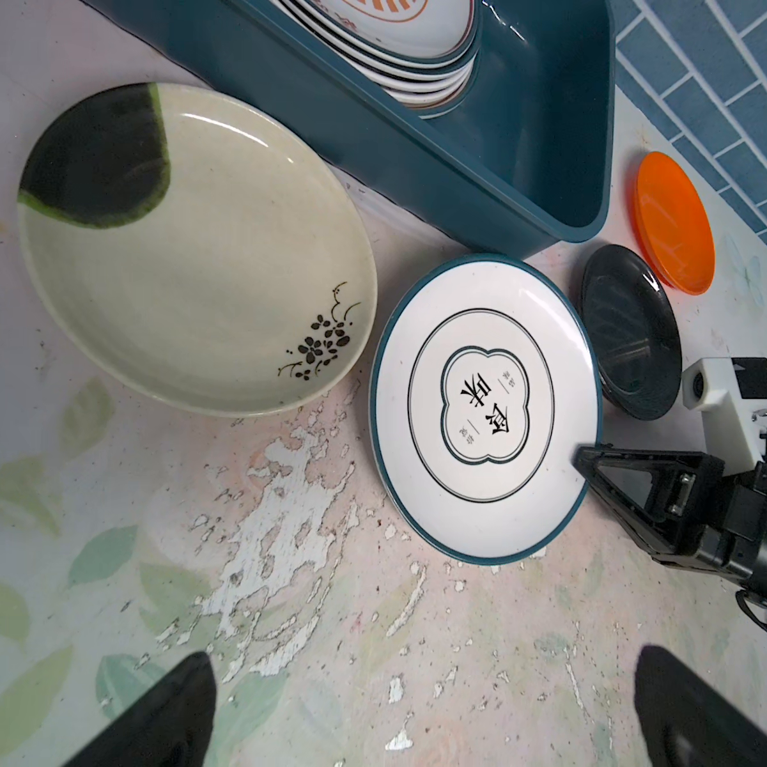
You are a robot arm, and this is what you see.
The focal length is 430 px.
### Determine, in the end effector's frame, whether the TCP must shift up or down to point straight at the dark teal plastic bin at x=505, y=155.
up

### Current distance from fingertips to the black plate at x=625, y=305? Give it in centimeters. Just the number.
39.2

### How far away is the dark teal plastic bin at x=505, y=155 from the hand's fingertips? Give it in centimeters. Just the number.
36.0

